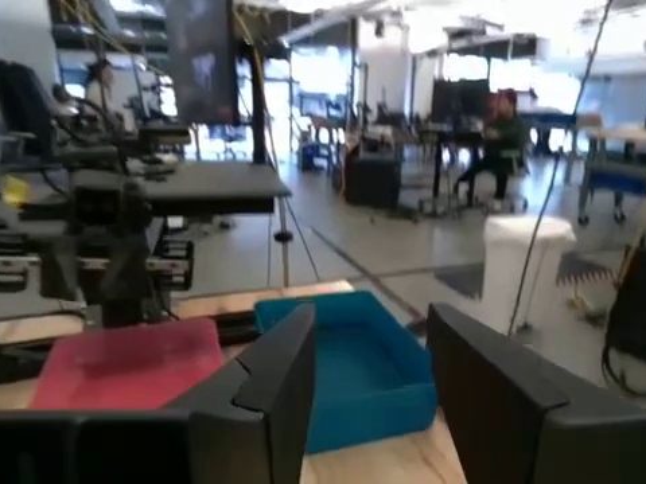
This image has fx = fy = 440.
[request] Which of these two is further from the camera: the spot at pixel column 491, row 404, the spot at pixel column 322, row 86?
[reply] The spot at pixel column 322, row 86.
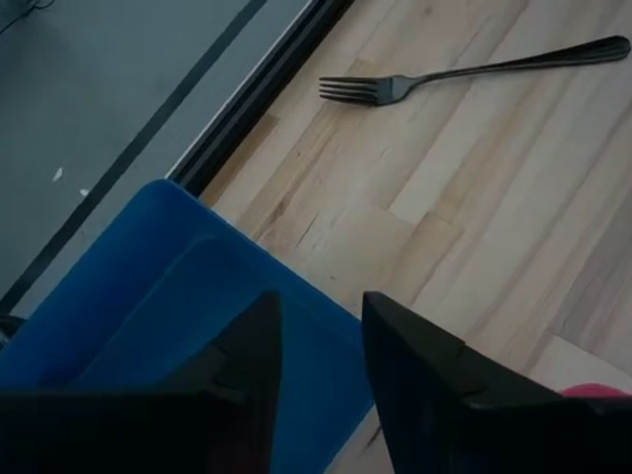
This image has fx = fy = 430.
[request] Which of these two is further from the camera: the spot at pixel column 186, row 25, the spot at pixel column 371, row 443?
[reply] The spot at pixel column 186, row 25.
